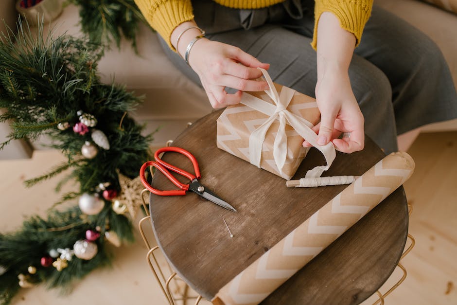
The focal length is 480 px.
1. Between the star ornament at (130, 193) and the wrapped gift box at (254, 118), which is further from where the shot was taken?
Between the wrapped gift box at (254, 118) and the star ornament at (130, 193), the more distant from the lens is the star ornament.
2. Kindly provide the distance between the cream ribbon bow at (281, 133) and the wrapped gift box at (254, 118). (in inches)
The cream ribbon bow at (281, 133) and the wrapped gift box at (254, 118) sit about 2.3 in from each other.
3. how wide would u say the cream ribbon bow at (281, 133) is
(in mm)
Edge to edge, the cream ribbon bow at (281, 133) spans 100 mm.
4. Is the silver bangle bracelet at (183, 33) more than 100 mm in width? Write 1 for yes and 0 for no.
0
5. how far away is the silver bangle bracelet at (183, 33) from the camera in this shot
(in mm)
The silver bangle bracelet at (183, 33) lies at roughly 832 mm from the camera.
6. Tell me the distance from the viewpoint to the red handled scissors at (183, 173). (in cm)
In camera coordinates, the red handled scissors at (183, 173) has a depth of 78.4 cm.
